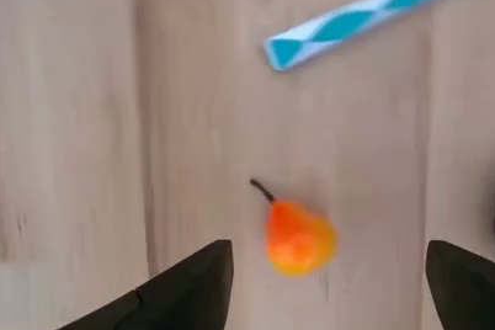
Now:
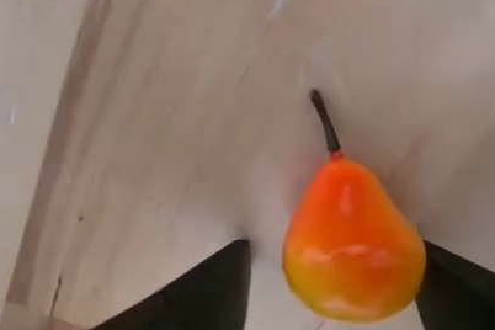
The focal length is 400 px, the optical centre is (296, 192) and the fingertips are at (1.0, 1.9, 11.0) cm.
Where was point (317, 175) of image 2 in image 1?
[270, 213]
